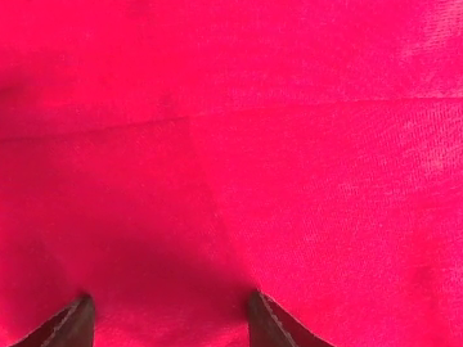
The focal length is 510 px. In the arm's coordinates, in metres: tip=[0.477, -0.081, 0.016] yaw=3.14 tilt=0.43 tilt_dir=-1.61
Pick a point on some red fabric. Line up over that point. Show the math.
Red fabric: pixel (162, 125)
Going straight down, the gripper lands at: (168, 301)
Offset right in the picture ≈ -0.001 m
Offset up in the picture ≈ 0.053 m
Picture right, in the arm's axes = (cos(yaw), sin(yaw)) = (cos(3.14), sin(3.14)) = (-1.000, 0.002)
Picture up, in the arm's axes = (-sin(yaw), cos(yaw)) = (-0.002, -1.000)
Move = offset right * picture right + offset up * picture up = -0.001 * (-1.000, 0.002) + 0.053 * (-0.002, -1.000) = (0.001, -0.053) m
New position = tip + move = (0.477, -0.081) + (0.001, -0.053) = (0.478, -0.134) m
Length of the move = sqrt(0.001^2 + (-0.053)^2) = 0.053 m
Lined up to begin with (within 0.02 m)? 0.053 >= 0.02, so no
